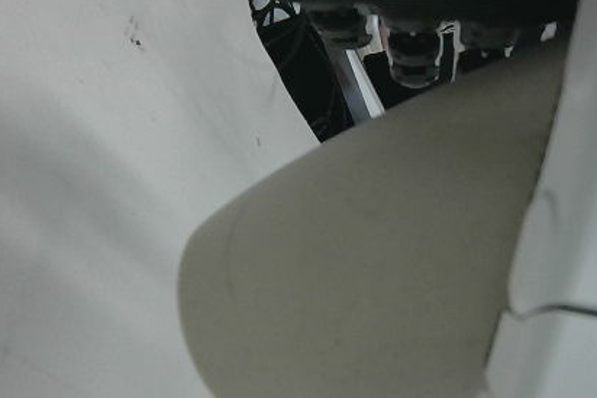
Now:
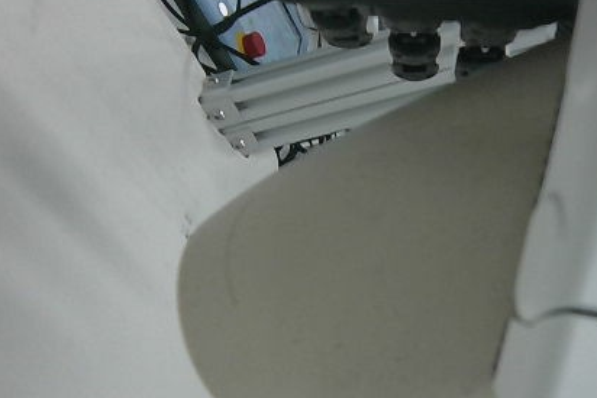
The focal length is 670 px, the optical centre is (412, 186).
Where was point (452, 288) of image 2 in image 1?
moved
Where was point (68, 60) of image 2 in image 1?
out of view
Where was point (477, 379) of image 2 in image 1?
moved
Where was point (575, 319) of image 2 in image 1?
moved
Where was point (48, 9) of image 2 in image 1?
out of view
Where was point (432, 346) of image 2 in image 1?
moved
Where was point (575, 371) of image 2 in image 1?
moved
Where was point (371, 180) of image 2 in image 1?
moved
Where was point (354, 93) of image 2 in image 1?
out of view
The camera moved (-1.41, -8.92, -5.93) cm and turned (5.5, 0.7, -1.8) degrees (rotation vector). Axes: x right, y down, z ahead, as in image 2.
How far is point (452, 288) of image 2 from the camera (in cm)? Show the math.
Match in image 1: it moved, so can't triangulate
Estimated depth: about 11.1 cm
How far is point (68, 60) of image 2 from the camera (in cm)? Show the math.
Match in image 1: out of view, so can't triangulate
Estimated depth: about 38.5 cm
